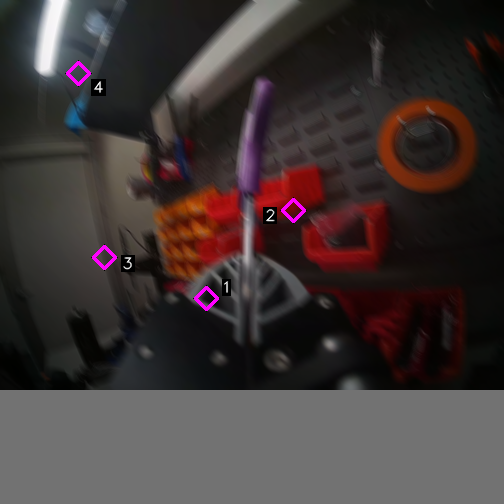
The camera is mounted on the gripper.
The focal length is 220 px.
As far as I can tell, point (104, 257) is 200.9 centimeters from the camera.
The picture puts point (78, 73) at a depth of 164.5 centimeters.
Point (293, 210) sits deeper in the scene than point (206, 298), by 27.7 centimeters.
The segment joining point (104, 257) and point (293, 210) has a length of 237.3 centimeters.
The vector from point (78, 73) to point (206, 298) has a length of 252.3 centimeters.
